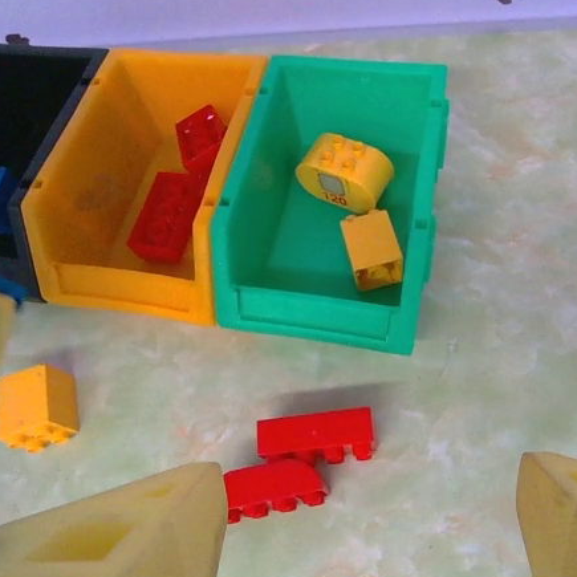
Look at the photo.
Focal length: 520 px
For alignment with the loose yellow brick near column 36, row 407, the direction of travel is left.
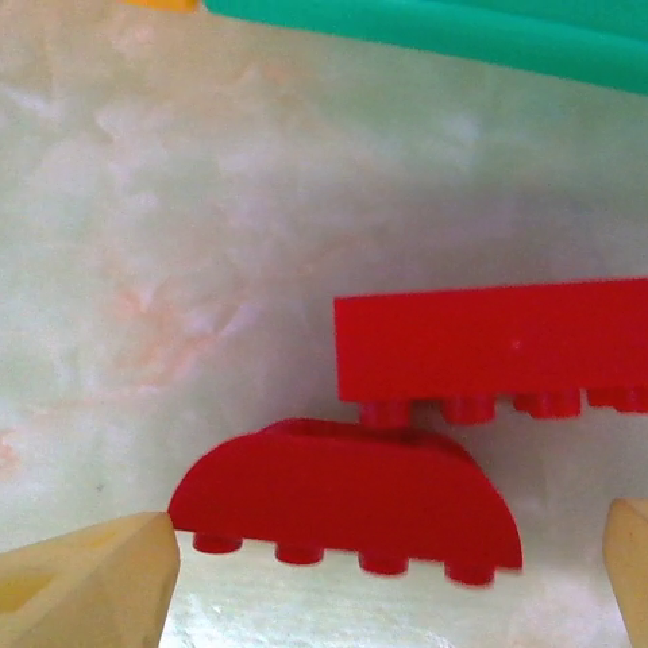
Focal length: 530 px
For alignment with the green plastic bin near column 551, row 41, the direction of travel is right.
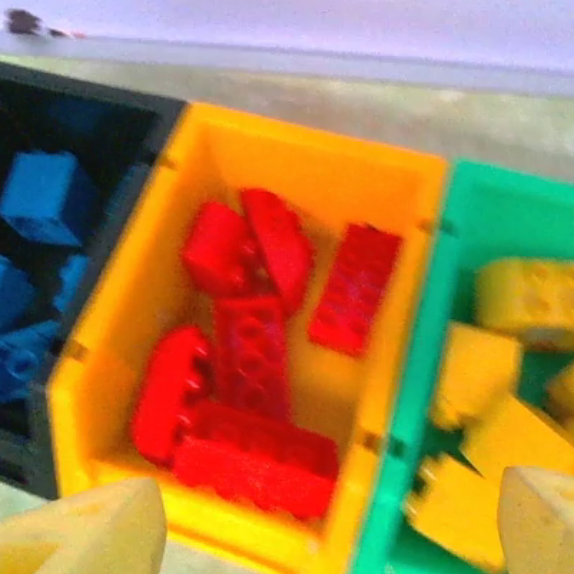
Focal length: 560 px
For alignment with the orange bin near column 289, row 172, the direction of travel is left.
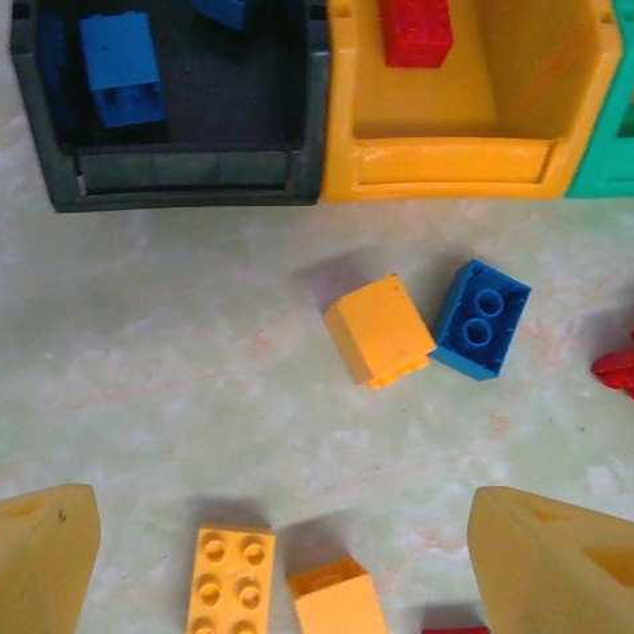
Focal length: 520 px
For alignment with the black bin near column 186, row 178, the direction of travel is left.
